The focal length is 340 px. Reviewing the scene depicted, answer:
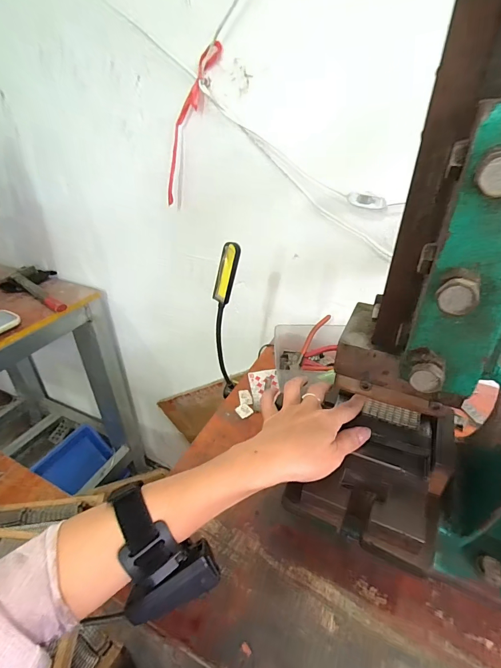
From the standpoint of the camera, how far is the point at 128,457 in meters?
1.186

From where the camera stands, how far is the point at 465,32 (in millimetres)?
175

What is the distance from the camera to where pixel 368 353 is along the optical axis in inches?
11.20

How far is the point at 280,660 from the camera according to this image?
0.289 metres

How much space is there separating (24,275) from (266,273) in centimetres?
69.0

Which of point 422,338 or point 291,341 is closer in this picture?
point 422,338

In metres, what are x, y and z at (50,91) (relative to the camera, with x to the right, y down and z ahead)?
(-0.391, -0.473, 0.670)

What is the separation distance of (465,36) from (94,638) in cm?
69.8

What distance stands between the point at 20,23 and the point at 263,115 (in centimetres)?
46.9

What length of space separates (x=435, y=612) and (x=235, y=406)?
32.8 cm

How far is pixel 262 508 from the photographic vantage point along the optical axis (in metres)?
0.396

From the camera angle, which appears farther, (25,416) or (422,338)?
(25,416)

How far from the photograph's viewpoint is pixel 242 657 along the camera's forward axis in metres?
0.291

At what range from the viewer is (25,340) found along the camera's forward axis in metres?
0.746

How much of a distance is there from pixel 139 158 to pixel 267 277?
0.341 m

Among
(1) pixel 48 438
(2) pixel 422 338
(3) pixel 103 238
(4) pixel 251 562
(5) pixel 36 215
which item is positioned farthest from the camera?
(1) pixel 48 438

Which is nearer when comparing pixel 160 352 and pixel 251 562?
pixel 251 562

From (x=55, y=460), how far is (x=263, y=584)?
3.452 ft

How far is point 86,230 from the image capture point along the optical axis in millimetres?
865

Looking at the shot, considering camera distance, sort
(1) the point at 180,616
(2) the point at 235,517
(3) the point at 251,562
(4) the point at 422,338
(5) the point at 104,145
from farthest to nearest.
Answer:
(5) the point at 104,145, (2) the point at 235,517, (3) the point at 251,562, (1) the point at 180,616, (4) the point at 422,338

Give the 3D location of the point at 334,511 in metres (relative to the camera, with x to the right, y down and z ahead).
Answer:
(0.075, 0.157, 0.305)

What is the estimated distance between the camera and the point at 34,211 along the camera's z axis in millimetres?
933

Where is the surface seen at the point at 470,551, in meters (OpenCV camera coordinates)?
(0.214, 0.212, 0.335)
